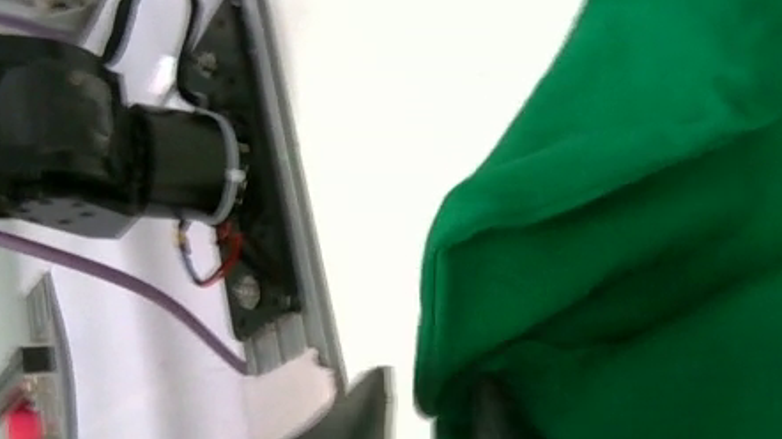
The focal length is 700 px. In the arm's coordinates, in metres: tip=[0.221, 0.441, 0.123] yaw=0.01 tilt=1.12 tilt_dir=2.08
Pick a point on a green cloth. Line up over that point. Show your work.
Green cloth: pixel (731, 261)
Going straight down, the gripper lands at: (432, 385)
Error right in the image ≈ 0.039 m
Error up in the image ≈ 0.029 m
Image right, in the arm's axes = (cos(yaw), sin(yaw)) = (cos(0.01), sin(0.01)) = (1.000, 0.010)
Image up, in the arm's axes = (-sin(yaw), cos(yaw)) = (-0.010, 1.000)
Move = error right × image right + error up × image up = 0.039 × (1.000, 0.010) + 0.029 × (-0.010, 1.000) = (0.039, 0.029) m
Goal = tip + move = (0.221, 0.441) + (0.039, 0.029) = (0.260, 0.470) m
Distance to move = √(0.039² + 0.029²) = 0.049 m
Already lined up (within 0.02 m)? 0.049 ≥ 0.02, so no
